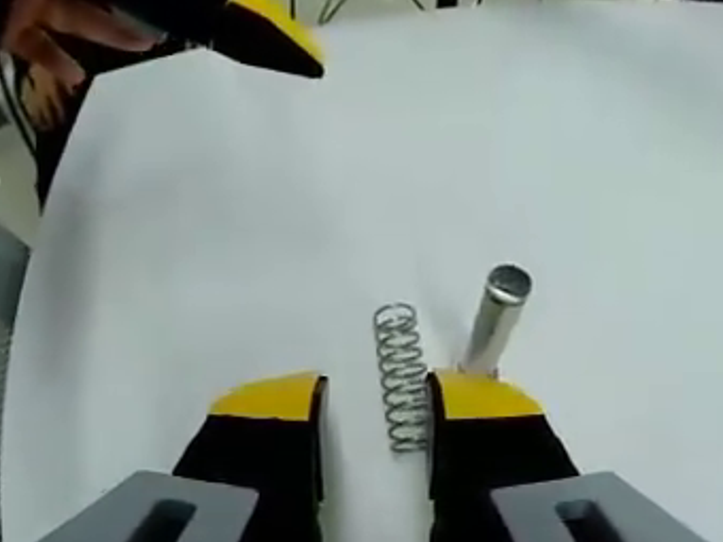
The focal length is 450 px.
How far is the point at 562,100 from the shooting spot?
0.27 meters

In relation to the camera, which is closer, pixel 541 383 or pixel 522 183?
pixel 541 383

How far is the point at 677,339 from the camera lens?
0.15 meters

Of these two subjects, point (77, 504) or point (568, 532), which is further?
point (77, 504)

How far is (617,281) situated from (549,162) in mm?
84

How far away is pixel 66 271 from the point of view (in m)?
0.19

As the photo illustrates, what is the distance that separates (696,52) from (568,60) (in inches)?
7.48

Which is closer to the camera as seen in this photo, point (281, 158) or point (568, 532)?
point (568, 532)

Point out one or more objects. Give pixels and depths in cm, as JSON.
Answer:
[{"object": "pin", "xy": [496, 311], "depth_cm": 11.1}]

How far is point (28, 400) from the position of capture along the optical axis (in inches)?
5.75

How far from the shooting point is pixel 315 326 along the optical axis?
17.1 cm

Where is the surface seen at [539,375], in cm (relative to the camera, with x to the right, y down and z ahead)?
(6.3, 4.0, 15.2)

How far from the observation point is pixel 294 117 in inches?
10.37

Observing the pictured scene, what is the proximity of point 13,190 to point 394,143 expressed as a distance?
1.93m

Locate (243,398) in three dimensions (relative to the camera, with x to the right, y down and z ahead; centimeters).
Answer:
(-2.7, 3.0, 9.9)

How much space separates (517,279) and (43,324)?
0.20m

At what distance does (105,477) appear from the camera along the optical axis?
0.13m

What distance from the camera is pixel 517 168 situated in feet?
0.73
